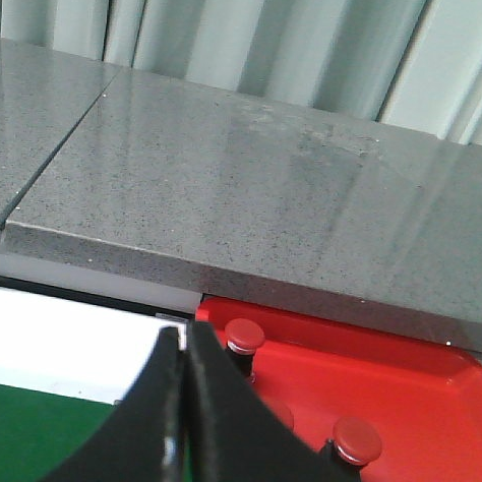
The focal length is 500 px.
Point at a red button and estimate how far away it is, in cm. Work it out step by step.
Position in the image: (359, 445)
Opposite edges: (334, 441), (381, 441)
Apparent size = 381 - 334 = 47 px
Actual size ≈ 3.7 cm
Distance = focal length × actual size / apparent size = 500 × 3.7 / 47 = 39.4 cm
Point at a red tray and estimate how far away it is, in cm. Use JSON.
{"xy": [431, 401], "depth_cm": 54.9}
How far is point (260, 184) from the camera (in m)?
0.713
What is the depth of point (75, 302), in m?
0.573
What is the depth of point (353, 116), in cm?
110.3
